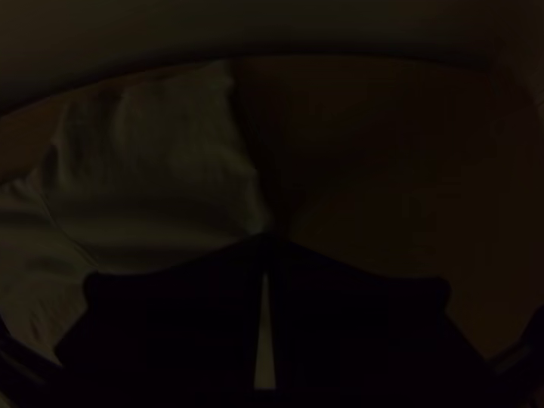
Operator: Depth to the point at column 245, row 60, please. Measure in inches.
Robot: Around 6.9 in.
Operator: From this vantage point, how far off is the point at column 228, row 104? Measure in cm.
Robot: Around 16.7 cm.
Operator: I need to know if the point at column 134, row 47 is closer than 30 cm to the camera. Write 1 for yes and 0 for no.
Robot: 1
